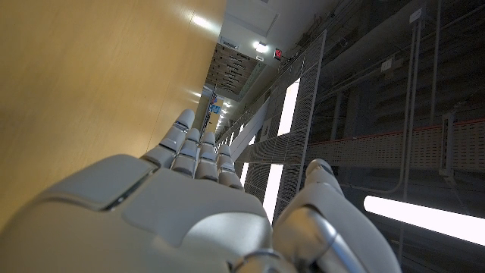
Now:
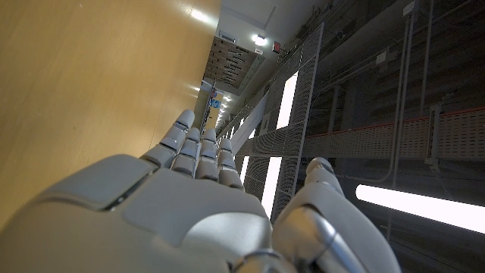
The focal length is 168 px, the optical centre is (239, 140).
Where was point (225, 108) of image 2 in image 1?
[225, 114]
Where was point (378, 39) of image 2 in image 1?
[382, 47]
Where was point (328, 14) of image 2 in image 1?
[330, 22]
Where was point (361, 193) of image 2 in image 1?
[369, 205]
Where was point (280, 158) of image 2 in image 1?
[281, 166]
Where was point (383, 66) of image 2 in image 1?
[388, 73]
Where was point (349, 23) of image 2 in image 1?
[351, 31]
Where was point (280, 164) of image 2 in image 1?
[282, 172]
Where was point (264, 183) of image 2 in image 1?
[265, 190]
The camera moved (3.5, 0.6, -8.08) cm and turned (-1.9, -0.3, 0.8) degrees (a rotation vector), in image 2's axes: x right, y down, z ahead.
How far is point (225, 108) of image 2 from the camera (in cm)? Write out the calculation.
In image 1: (225, 114)
Lens distortion: small
Without the rotation = (225, 114) rotated by (1.9, 0.3, -0.8) degrees = (225, 108)
Disparity in x = 225 - 225 = 0 px, too small to triangulate
Estimated depth ~ 595.3 cm
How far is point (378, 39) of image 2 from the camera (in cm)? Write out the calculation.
In image 1: (382, 47)
Lens distortion: small, but non-square pixels can throw off triangulation
Estimated depth ~ 241.9 cm
